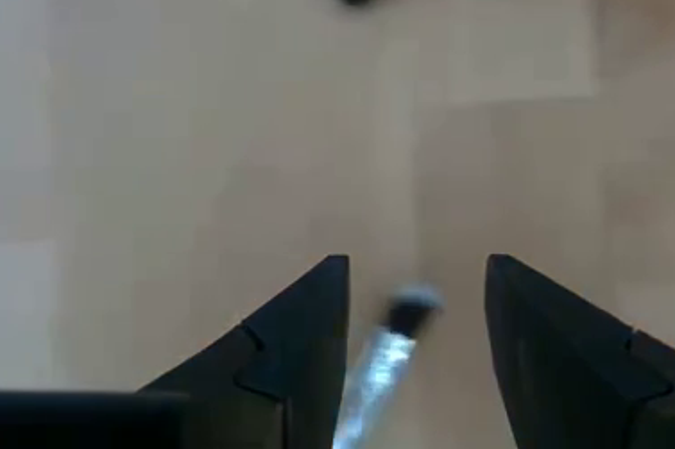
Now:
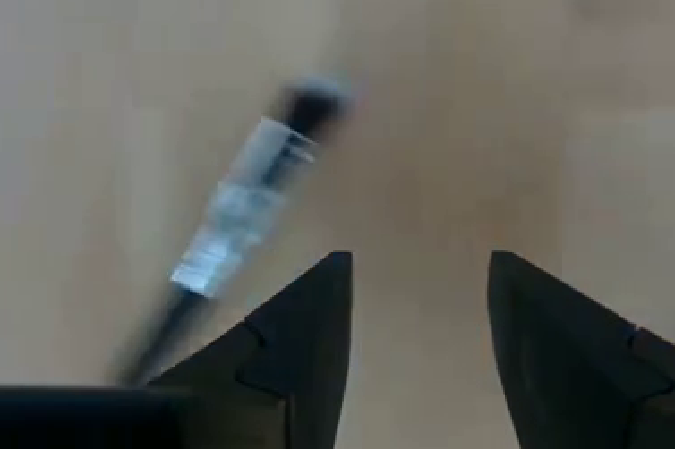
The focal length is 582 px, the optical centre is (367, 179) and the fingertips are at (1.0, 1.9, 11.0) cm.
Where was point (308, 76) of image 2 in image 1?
[402, 287]
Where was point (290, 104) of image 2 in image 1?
[394, 311]
